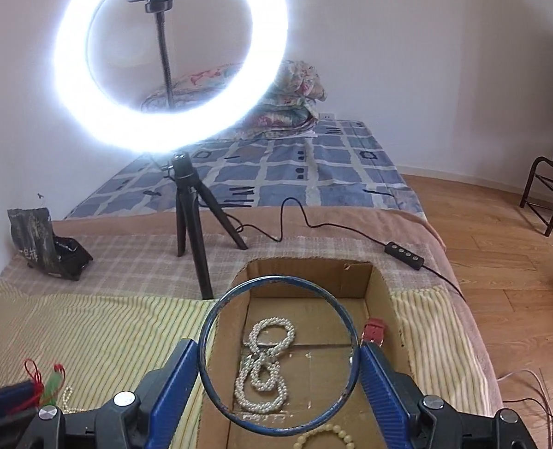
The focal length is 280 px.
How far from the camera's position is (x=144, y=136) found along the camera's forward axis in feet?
0.987

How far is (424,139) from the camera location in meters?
1.470

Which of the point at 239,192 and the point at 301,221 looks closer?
the point at 301,221

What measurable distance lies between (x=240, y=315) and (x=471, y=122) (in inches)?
68.68

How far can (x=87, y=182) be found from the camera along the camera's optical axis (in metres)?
0.829

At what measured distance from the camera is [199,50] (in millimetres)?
1307

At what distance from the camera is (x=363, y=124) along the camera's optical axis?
53.69 inches

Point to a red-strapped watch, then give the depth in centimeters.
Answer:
(374, 331), 24.5 centimeters

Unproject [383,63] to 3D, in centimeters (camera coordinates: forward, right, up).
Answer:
(128.4, 56.8, 89.7)

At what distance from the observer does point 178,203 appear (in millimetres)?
390

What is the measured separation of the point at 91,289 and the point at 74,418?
0.435 metres

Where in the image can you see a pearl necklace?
[266, 372]

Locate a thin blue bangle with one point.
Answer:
(277, 281)

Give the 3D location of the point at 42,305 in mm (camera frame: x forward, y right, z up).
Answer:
(365, -423, -125)

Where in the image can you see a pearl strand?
(68, 398)

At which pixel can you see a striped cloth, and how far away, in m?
[88, 331], 0.325 m

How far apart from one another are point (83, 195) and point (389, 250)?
94.0 cm

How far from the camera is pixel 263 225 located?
0.533 metres

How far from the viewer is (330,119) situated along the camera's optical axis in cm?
148.1

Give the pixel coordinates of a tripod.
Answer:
[185, 225]

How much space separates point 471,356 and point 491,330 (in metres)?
0.579

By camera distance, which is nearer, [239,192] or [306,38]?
[239,192]

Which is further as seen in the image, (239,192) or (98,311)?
(239,192)
